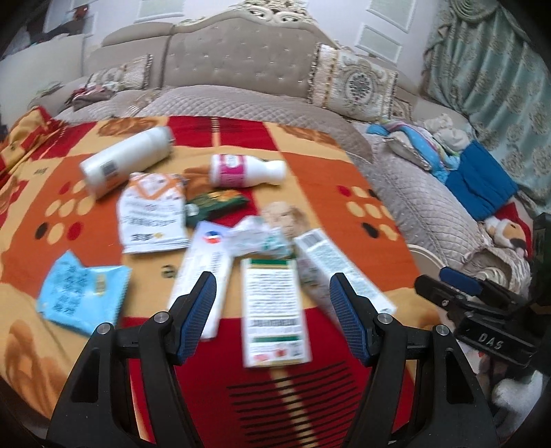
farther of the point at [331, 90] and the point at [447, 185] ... the point at [331, 90]
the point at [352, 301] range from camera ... 0.088 m
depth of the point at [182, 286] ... 0.174 m
